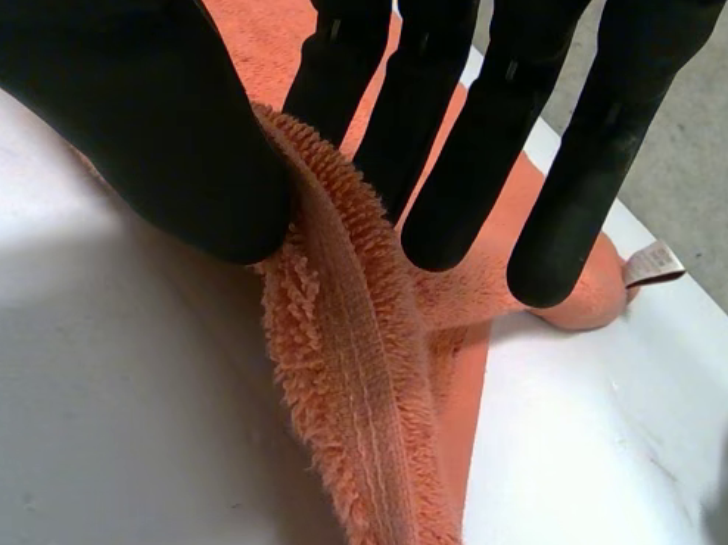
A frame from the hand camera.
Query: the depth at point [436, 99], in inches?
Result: 5.3 inches
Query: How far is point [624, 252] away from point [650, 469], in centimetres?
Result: 24.8 centimetres
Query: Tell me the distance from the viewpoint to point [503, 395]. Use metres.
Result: 0.208 metres
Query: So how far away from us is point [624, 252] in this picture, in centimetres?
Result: 45.0 centimetres
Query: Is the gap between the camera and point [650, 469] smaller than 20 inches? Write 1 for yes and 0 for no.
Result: 1
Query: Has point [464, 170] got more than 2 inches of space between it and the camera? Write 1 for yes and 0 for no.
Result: 1
